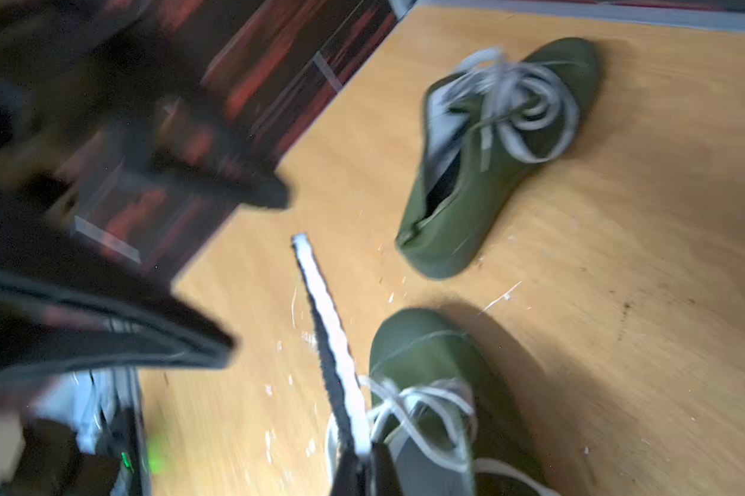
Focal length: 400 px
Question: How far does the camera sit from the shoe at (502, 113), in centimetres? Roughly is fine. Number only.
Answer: 33

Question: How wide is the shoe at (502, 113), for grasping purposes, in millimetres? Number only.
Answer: 116

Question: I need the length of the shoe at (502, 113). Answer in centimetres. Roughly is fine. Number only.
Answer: 24

